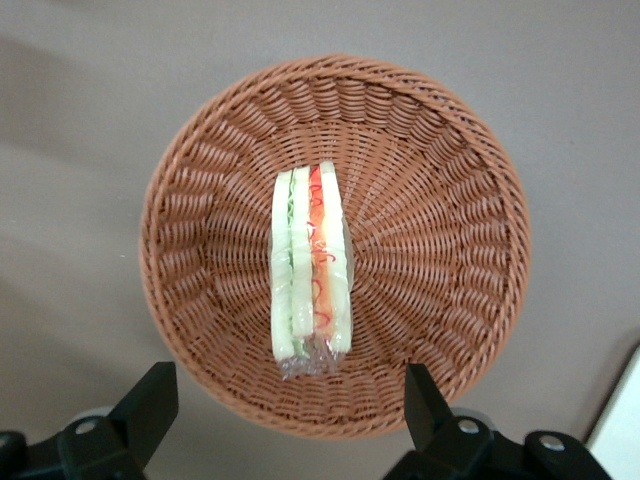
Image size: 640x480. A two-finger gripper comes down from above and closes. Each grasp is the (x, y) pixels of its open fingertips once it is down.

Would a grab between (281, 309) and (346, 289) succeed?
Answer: No

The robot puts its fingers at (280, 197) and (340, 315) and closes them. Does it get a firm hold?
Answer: No

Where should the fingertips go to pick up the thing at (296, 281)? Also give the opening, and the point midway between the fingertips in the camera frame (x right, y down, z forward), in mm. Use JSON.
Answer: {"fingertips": [[255, 268], [364, 253]], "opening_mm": 73, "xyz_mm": [-9, 11, 256]}

